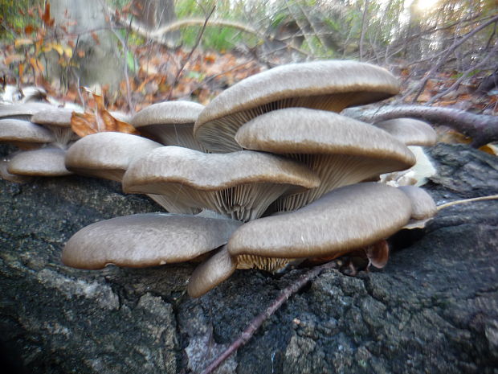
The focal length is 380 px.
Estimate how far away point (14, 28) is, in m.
0.548
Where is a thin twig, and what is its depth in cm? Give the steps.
Location: (190, 53)
Edges: (166, 100), (214, 6)
Span in pixels = sqrt((214 - 166)**2 + (100 - 6)**2) = 106 px
Real span ~ 12.3 cm
Depth = focal length * real span / span in pixels = 380 * 12.3 / 106 = 44.1 cm
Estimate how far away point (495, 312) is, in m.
0.135
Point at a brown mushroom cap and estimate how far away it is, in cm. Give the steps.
Location: (291, 94)
Edges: (195, 123), (388, 71)
Span in pixels = sqrt((388 - 195)**2 + (123 - 71)**2) = 200 px
Real span ~ 9.4 cm
Depth = focal length * real span / span in pixels = 380 * 9.4 / 200 = 17.9 cm
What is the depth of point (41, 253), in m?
0.186
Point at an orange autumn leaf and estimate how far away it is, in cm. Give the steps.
Location: (99, 121)
Edges: (71, 118), (137, 131)
Span in pixels = sqrt((137 - 71)**2 + (131 - 118)**2) = 67 px
Real span ~ 4.3 cm
Depth = focal length * real span / span in pixels = 380 * 4.3 / 67 = 24.4 cm
